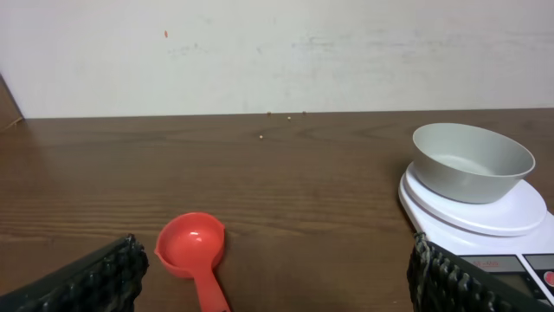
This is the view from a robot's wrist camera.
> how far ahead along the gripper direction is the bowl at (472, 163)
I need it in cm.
24.6 cm.
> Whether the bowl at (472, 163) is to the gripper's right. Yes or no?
yes
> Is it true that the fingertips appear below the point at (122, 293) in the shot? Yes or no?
No.
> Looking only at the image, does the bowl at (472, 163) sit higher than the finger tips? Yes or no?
Yes.
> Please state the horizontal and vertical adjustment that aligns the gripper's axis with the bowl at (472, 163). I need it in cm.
In the gripper frame, pointing the fingers straight at the bowl at (472, 163) calls for a shift of 24.6 cm to the right and 9.2 cm down.
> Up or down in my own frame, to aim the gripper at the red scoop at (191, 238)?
For pointing at the red scoop at (191, 238), the required vertical shift in the tool frame is down.
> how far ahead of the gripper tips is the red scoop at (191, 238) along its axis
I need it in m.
The red scoop at (191, 238): 0.156 m.
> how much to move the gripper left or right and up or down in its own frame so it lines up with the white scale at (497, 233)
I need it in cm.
It's 21.4 cm to the right and 11.6 cm down.
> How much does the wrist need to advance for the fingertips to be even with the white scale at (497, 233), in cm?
14.2 cm from the fingertips.
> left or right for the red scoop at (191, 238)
Confirmed: left.
